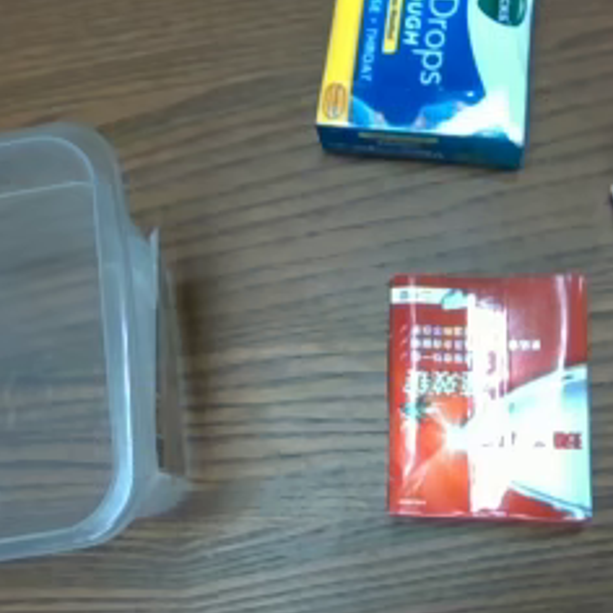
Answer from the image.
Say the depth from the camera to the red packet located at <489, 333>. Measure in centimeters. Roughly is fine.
The camera is 30 centimeters from the red packet located at <489, 333>.

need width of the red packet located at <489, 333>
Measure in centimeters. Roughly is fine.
Approximately 7 centimeters.

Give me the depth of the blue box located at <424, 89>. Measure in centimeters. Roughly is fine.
It's roughly 33 centimeters from the lens.

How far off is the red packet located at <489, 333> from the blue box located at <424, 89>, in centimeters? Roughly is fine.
Best guess: 10 centimeters.

